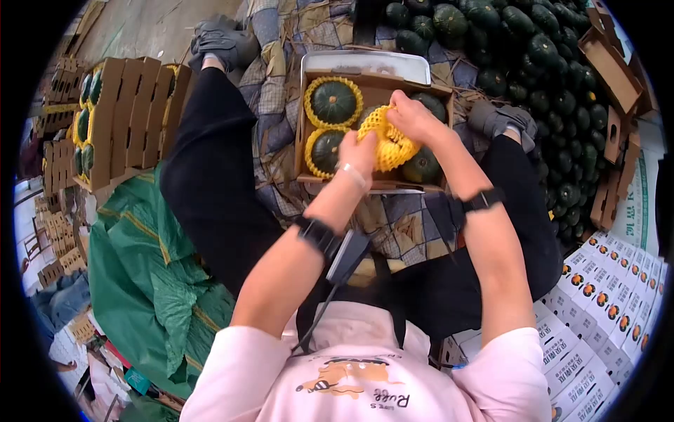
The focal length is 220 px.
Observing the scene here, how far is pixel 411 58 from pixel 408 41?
7.2 centimetres

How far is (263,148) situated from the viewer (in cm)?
48.9

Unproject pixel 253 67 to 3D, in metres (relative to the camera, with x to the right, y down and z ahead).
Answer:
(-0.231, -0.351, 0.425)

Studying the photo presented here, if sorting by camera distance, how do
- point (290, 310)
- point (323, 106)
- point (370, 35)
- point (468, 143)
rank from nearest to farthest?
1. point (290, 310)
2. point (323, 106)
3. point (370, 35)
4. point (468, 143)

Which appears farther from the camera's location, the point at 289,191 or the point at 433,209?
the point at 289,191

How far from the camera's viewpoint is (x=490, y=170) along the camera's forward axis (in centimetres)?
46.4

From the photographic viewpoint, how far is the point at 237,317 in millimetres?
208

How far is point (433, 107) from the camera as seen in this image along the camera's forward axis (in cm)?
37.8

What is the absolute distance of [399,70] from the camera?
408 millimetres

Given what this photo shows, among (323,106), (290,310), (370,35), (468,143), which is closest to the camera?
(290,310)

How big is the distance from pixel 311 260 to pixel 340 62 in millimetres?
414

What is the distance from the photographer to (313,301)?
0.300 m

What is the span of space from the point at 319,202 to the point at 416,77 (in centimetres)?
36.8

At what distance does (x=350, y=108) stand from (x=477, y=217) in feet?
0.970

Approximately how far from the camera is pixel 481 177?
25.5 centimetres

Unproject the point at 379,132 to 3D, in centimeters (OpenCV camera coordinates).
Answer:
(5.9, -13.0, 36.0)

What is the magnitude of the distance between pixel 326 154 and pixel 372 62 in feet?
0.807

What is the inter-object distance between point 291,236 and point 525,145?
558 mm

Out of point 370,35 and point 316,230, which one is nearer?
point 316,230

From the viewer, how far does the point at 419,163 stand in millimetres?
401

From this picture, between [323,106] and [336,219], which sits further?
[323,106]

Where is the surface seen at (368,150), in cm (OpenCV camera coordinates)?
(3.4, -8.4, 31.9)

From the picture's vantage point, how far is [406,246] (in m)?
0.577
